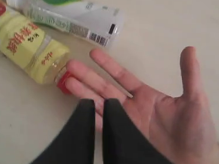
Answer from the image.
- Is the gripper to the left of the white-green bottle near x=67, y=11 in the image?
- no
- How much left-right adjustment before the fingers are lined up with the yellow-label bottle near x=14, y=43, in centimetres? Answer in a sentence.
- Relative to the jaws, the side-to-side position of the yellow-label bottle near x=14, y=43 is 10.6 centimetres to the left.
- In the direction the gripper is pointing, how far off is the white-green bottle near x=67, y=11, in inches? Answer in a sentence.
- Counting only the direction the gripper points, the white-green bottle near x=67, y=11 is ahead of the jaw tips by 11.2 inches.
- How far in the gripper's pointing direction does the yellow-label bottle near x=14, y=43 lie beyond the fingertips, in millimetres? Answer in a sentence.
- The approach-axis offset between the TCP and the yellow-label bottle near x=14, y=43 is 245 millimetres.
